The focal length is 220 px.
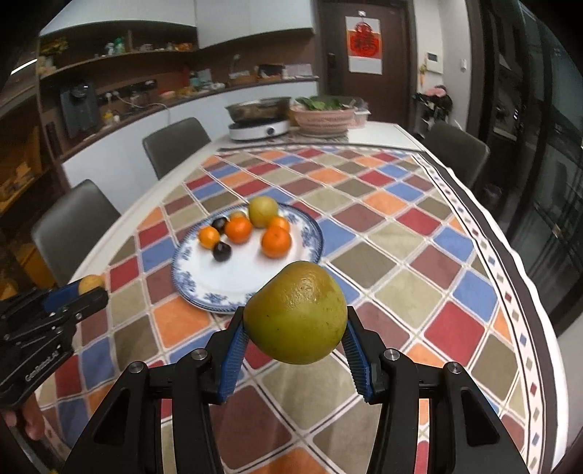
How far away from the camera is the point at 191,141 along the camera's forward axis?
2.855 feet

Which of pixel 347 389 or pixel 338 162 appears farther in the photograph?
pixel 338 162

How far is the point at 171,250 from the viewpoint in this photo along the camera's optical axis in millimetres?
331

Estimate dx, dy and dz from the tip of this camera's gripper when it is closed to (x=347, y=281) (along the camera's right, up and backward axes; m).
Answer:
(0.062, 0.001, -0.131)

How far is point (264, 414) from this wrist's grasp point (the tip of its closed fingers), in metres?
0.113

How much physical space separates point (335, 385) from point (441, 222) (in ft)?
1.061

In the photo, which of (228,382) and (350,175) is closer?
(228,382)

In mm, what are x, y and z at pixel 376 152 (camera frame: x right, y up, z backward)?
(243, 294, -592)

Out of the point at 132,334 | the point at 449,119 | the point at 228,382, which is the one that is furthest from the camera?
the point at 449,119

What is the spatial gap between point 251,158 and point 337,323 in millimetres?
615

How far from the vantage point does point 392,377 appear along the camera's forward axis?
0.204 ft

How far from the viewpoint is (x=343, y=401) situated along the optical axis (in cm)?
16.1

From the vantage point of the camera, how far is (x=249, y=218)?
332 mm

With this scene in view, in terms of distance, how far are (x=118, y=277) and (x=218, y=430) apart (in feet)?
0.972

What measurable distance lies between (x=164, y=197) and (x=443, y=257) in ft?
1.967

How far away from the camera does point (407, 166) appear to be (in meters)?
0.511

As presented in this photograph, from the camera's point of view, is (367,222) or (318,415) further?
(367,222)

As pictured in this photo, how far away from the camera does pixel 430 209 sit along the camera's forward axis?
14.22 inches

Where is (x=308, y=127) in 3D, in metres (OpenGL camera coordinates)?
(0.046, 0.428, -0.697)

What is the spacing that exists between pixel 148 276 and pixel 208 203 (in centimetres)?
20.1

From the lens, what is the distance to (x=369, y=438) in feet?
0.432

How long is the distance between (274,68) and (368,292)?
2162 millimetres

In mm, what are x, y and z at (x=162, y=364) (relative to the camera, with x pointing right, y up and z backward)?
(-143, -123, -191)

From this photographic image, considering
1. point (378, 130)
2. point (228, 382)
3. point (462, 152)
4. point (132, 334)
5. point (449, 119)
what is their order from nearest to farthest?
point (228, 382)
point (132, 334)
point (462, 152)
point (378, 130)
point (449, 119)

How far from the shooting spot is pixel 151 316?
238 millimetres

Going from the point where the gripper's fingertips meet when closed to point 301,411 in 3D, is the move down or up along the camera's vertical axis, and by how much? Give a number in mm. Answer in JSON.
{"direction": "down", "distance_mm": 101}

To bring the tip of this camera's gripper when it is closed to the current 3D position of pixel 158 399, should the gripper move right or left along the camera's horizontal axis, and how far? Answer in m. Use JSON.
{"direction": "left", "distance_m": 0.052}
